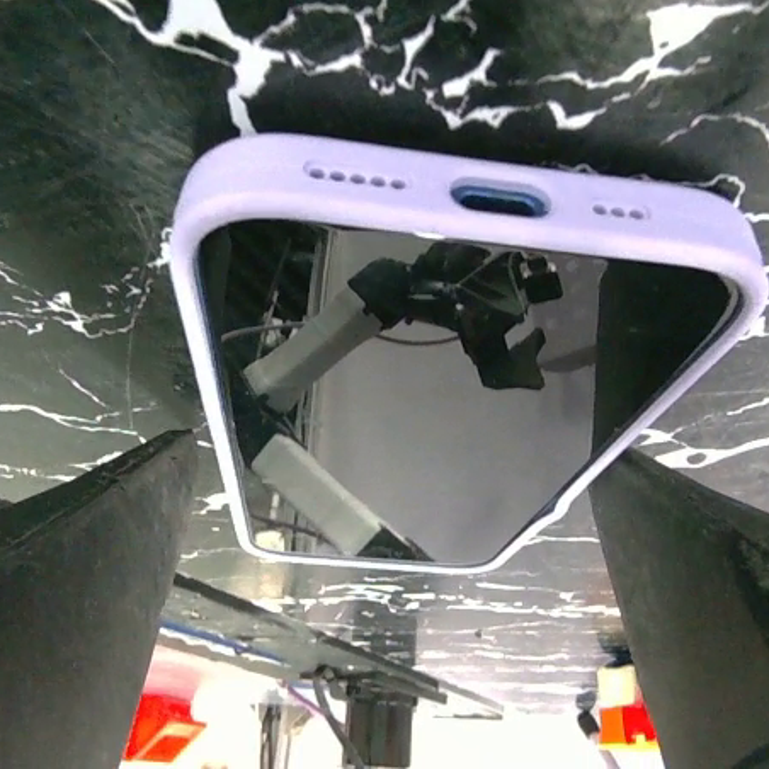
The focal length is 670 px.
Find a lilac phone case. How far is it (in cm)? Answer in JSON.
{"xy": [318, 181], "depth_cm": 7.3}
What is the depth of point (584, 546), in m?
0.213
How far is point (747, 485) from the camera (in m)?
0.163
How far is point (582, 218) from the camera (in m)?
0.075
